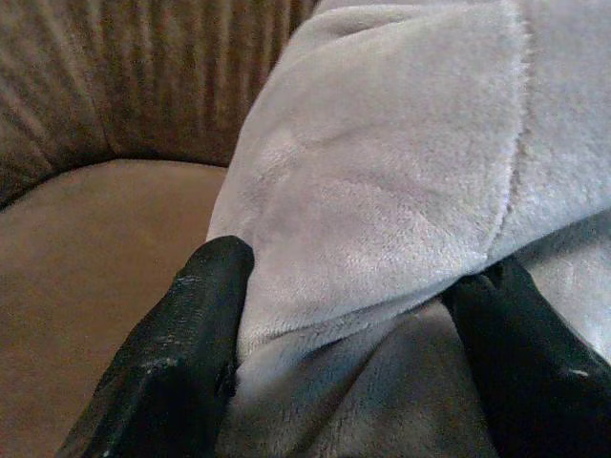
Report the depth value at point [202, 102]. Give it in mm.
535
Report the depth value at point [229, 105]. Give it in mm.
542
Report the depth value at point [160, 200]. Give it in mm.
539
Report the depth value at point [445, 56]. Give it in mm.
70
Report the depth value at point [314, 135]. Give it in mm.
92
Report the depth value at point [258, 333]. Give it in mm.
79
